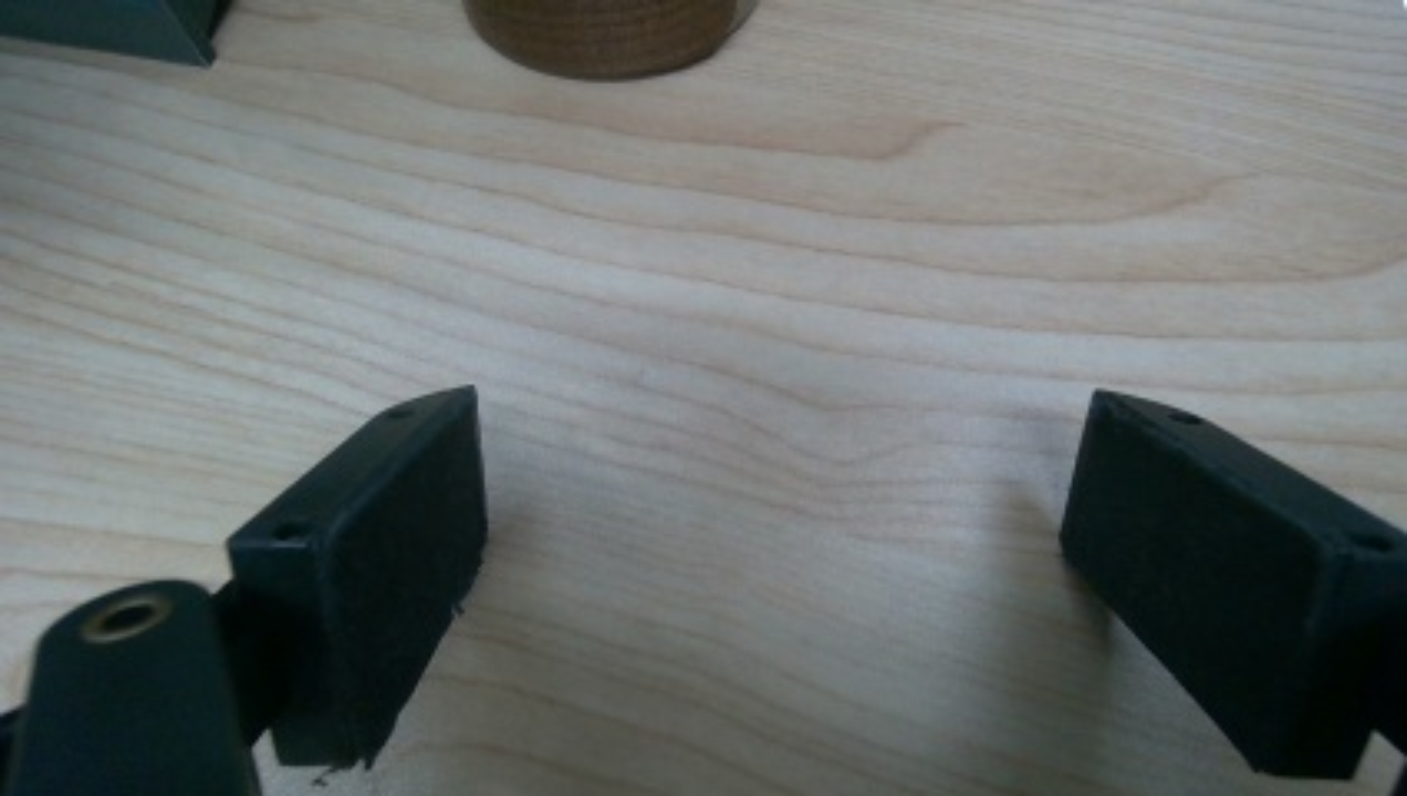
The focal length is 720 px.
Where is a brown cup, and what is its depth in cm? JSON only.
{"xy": [598, 41], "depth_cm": 13.6}
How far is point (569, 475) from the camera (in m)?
0.11
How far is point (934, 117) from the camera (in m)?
0.14
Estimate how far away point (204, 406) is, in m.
0.11
